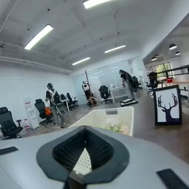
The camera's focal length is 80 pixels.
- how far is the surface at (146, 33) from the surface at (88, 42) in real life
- 3.22 m.
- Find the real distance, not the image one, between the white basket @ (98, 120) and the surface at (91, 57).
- 5.48 m.
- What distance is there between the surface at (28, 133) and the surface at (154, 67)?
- 7.86 m.
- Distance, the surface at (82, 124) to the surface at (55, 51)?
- 4.93 m.
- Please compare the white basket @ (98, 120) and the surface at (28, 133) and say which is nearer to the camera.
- The white basket @ (98, 120).
